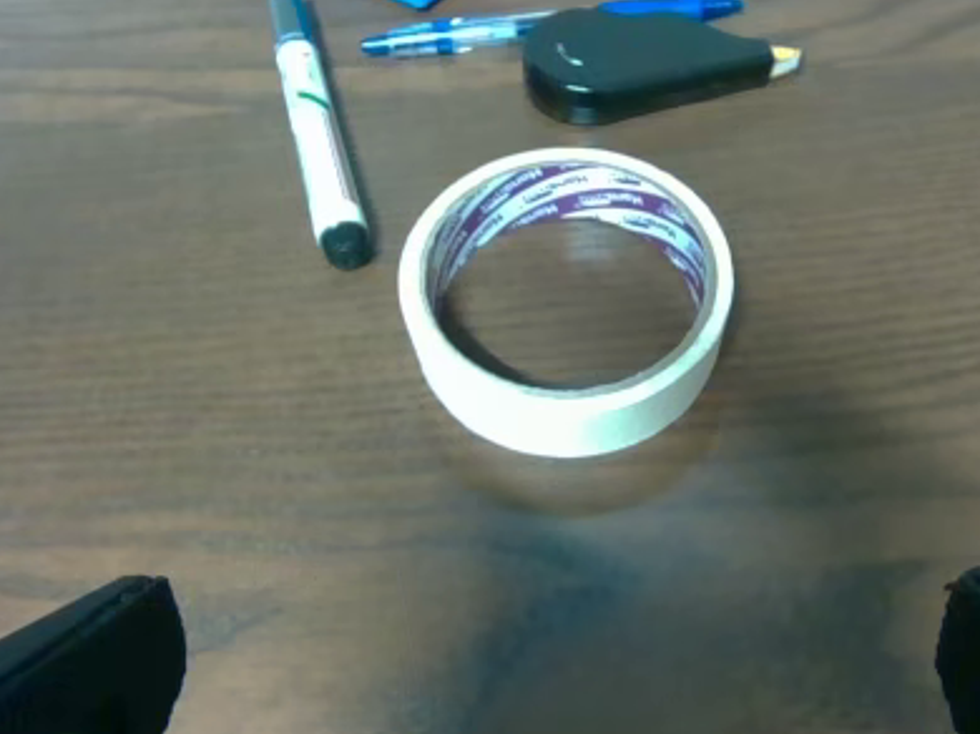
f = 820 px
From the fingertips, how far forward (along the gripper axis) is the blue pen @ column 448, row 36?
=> 250 millimeters
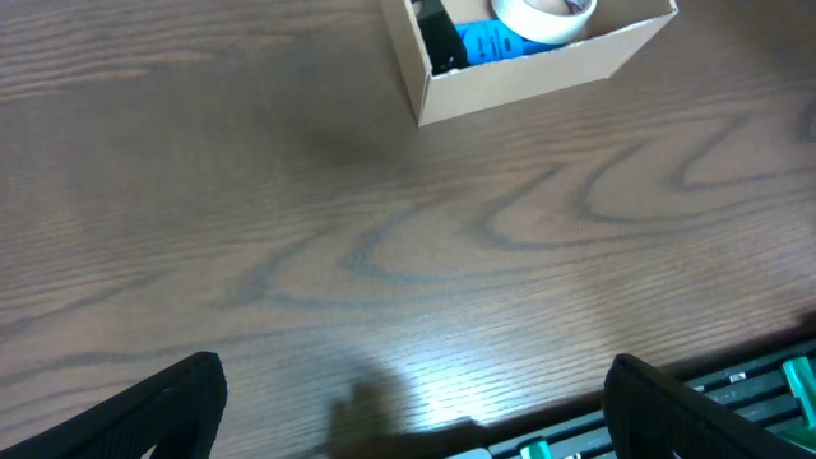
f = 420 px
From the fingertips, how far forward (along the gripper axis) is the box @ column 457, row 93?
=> 255 millimeters
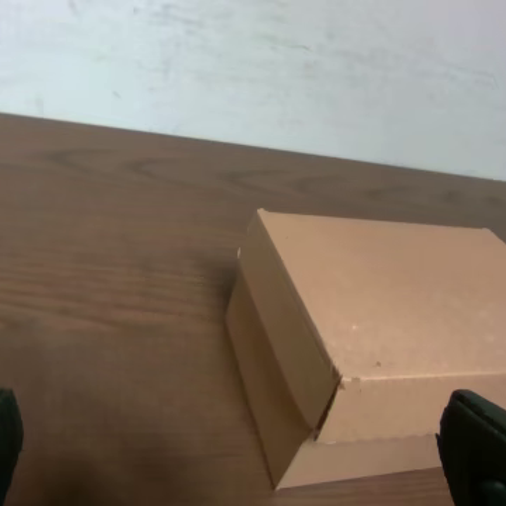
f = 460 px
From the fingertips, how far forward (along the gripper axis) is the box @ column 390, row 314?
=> 123 millimeters
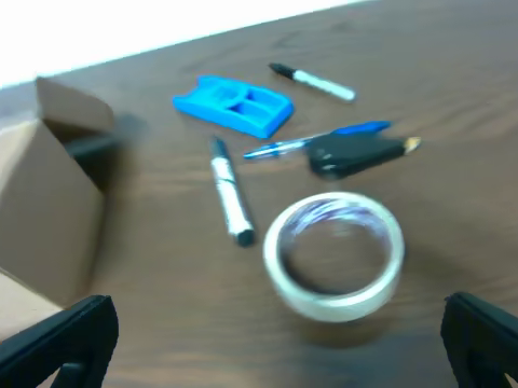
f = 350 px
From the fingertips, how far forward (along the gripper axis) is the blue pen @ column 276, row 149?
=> 254 millimeters
